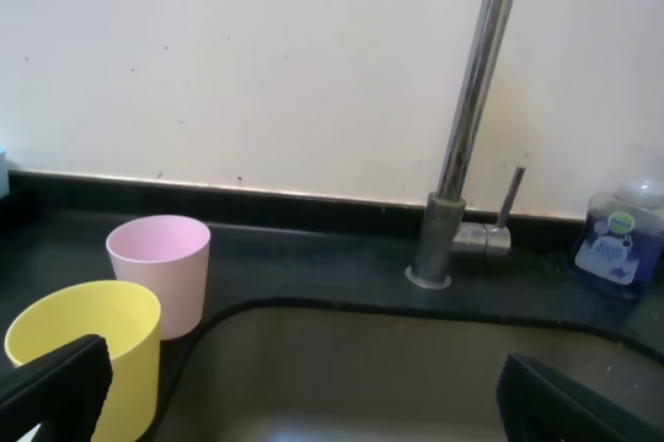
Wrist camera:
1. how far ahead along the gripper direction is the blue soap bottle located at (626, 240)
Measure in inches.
11.1 inches
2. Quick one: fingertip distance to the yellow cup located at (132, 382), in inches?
6.5 inches
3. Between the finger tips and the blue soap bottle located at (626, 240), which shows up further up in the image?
The blue soap bottle located at (626, 240)
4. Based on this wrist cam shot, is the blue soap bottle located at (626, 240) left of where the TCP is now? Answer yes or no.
No
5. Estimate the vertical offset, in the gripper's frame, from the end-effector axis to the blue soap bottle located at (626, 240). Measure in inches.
Down: 5.2 inches
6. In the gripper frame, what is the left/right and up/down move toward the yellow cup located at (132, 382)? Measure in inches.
Left: 3.8 inches / down: 4.2 inches
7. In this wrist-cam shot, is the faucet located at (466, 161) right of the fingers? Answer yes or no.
Yes
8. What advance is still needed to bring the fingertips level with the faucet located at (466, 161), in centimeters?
29.6 centimeters
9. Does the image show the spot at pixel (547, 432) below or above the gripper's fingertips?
Below
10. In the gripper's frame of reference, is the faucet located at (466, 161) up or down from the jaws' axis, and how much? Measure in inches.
Down: 2.1 inches
